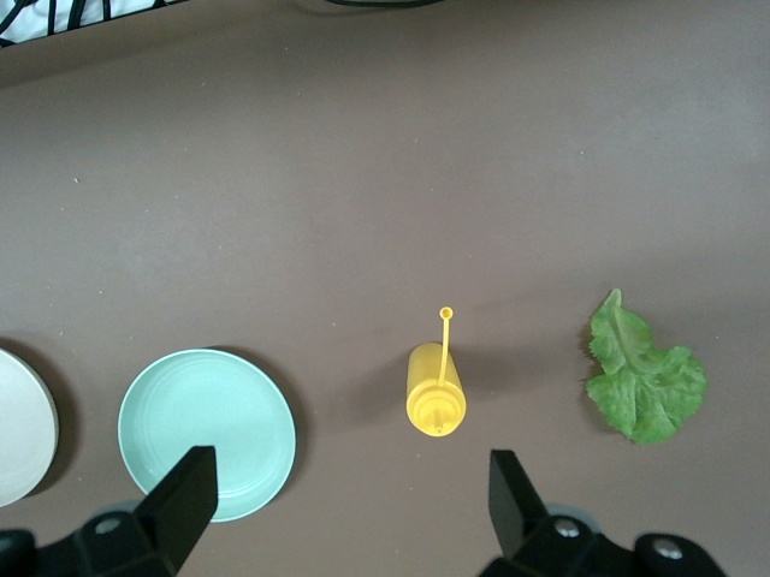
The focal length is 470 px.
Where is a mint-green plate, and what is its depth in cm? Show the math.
Location: (199, 396)
Opposite edges: (126, 397), (291, 465)
Apparent size = √((291 - 126)² + (465 - 397)²) = 178 px
Actual size ≈ 19.8 cm
Depth = focal length × actual size / apparent size = 470 × 19.8 / 178 = 52.3 cm
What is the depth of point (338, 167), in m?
0.496
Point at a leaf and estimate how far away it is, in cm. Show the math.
Location: (651, 387)
Opposite edges: (593, 339), (686, 417)
Apparent size = √((686 - 593)² + (417 - 339)²) = 121 px
Actual size ≈ 13.5 cm
Depth = focal length × actual size / apparent size = 470 × 13.5 / 121 = 52.4 cm
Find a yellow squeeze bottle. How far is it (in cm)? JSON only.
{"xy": [434, 390], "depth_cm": 36.8}
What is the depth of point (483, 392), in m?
0.515
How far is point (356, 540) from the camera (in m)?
0.541
